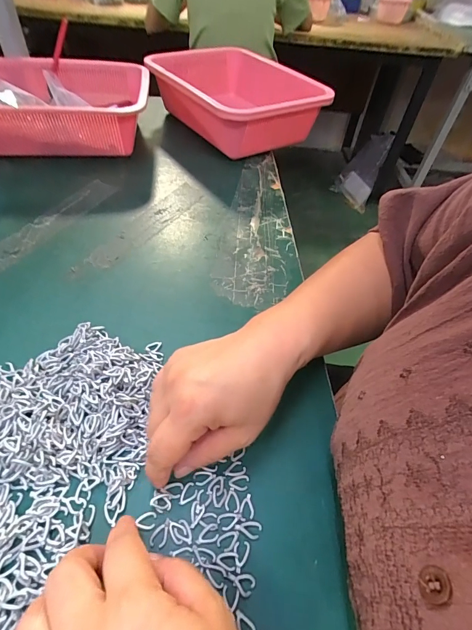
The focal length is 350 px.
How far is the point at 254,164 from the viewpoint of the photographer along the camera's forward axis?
573 millimetres

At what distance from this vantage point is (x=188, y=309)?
34.9cm

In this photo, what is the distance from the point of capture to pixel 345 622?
0.203 m

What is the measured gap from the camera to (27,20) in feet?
3.630

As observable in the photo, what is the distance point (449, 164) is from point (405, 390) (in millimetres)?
2654

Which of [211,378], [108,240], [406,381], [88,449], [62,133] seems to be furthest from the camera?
[62,133]

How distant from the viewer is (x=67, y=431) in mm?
257

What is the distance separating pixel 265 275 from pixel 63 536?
0.953 feet

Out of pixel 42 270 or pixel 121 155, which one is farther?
pixel 121 155

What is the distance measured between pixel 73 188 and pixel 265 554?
1.617 ft

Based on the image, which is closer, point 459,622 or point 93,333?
point 459,622

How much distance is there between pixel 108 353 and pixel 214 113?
1.238ft

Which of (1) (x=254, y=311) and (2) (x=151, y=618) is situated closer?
(2) (x=151, y=618)

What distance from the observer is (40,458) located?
0.240 m

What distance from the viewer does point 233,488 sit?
246 millimetres

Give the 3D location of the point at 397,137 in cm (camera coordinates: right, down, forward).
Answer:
(89.0, -97.8, 191.1)

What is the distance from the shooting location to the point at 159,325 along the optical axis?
335 millimetres

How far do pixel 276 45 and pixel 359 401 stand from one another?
4.024 ft

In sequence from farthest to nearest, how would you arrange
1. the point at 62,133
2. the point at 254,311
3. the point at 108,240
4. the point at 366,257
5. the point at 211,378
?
1. the point at 62,133
2. the point at 108,240
3. the point at 254,311
4. the point at 366,257
5. the point at 211,378

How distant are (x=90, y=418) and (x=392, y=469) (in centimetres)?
20.6

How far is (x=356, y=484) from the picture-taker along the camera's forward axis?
19.3 cm

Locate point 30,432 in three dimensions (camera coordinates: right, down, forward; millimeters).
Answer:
(-147, 84, 249)

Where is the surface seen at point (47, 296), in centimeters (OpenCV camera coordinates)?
(-19.5, -1.9, 35.8)
